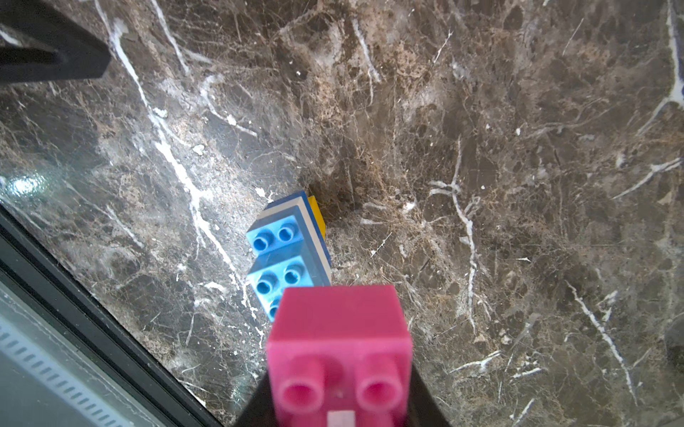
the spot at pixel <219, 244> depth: 247 mm.
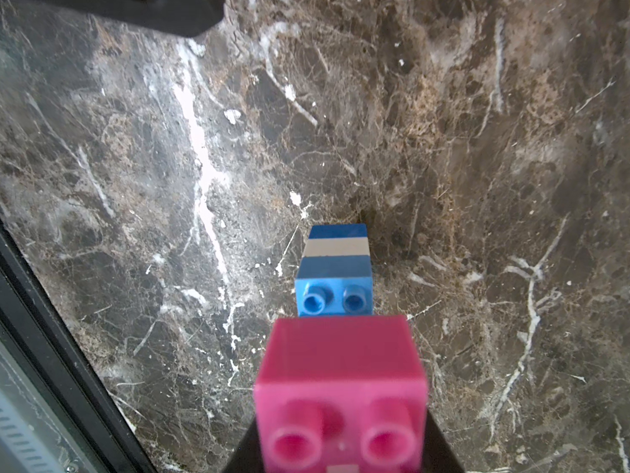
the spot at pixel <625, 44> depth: 147 mm.
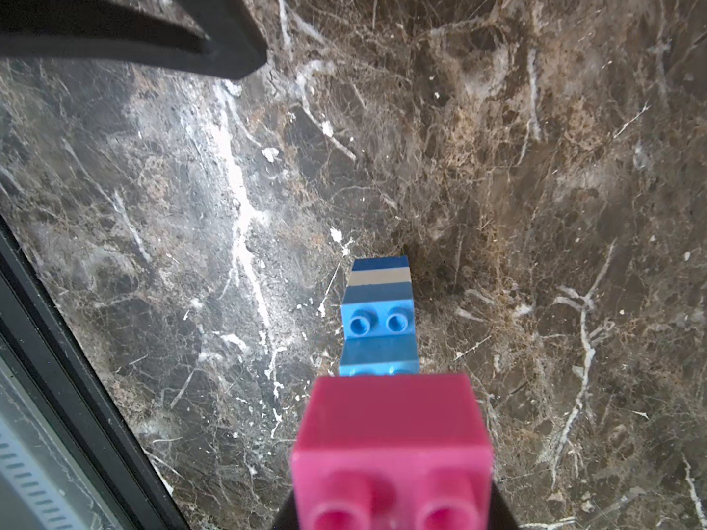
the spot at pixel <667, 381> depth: 242 mm.
